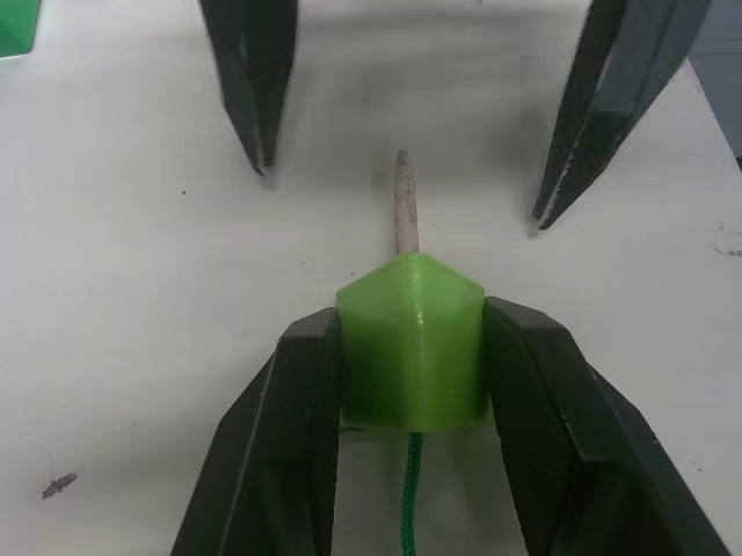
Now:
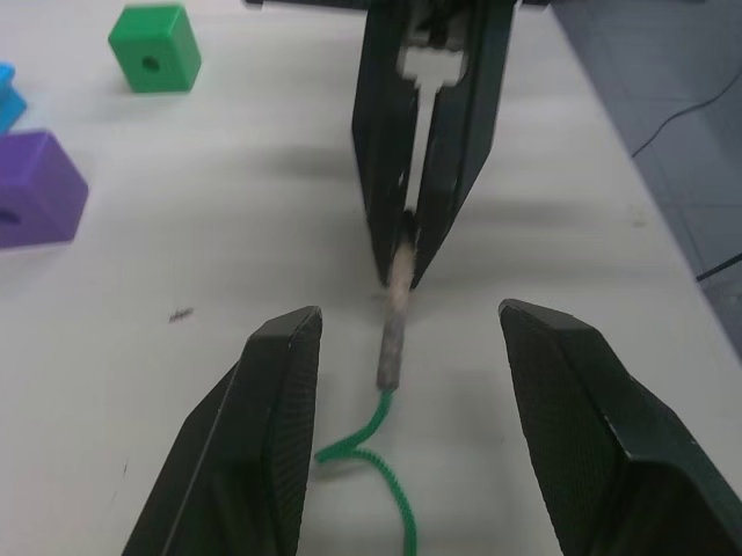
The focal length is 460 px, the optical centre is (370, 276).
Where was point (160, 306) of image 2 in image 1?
[27, 466]
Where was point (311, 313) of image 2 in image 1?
on the gripper
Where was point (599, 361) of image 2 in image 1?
on the gripper
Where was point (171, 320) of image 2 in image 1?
[46, 492]
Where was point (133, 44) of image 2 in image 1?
out of view
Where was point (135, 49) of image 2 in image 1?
out of view
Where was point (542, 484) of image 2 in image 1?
on the gripper
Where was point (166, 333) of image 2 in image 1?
[40, 518]
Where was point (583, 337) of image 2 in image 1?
on the gripper
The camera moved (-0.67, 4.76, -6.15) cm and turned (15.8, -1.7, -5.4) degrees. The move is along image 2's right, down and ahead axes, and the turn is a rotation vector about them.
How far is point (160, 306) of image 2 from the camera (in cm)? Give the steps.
Match in image 1: (27, 466)
Lens distortion: small
With the camera's turn undone = (27, 466) rotated by (-15.8, 1.7, 5.4) degrees = (-30, 590)
Parallax in y = 590 − 306 = 284 px
Pixels from centre = 590 − 276 = 314 px
Depth = (focal length × move down − pixels from centre × move ahead) / parallax = (460 × 4.76 − 314 × (-6.15)) / 284 = (2189.6 − (-1931.1)) / 284 = 4120.7 / 284 = 14.5 cm
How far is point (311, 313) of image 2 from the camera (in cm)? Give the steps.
Match in image 1: it moves with the camera, so can't triangulate
Depth ≈ 9.1 cm
